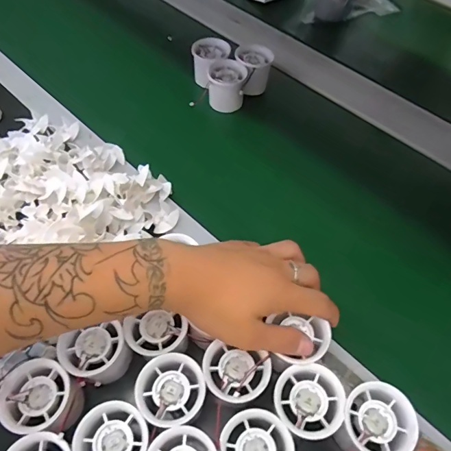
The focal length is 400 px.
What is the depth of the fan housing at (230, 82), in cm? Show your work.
Endpoints: (227, 58), (227, 113)
Real size ≈ 8.0 cm
Size in the image = 113 - 58 = 55 px
Distance from the camera = focal length * real size / size in the image = 400 * 8.0 / 55 = 58.2 cm
